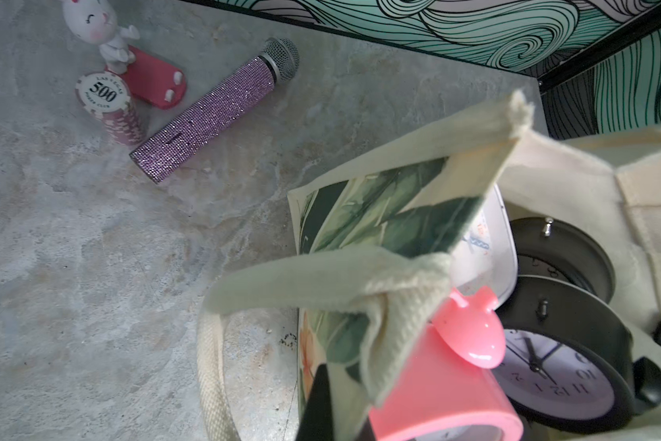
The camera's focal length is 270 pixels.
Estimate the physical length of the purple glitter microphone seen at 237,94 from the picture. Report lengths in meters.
0.231
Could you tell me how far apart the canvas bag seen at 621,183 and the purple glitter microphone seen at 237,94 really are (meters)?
0.348
